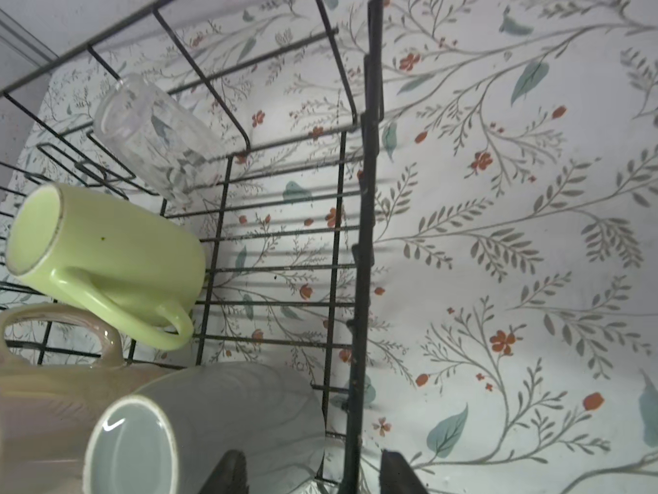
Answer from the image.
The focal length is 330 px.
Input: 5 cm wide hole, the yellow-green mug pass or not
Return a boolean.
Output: false
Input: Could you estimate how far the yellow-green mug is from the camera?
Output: Its depth is about 19.4 cm.
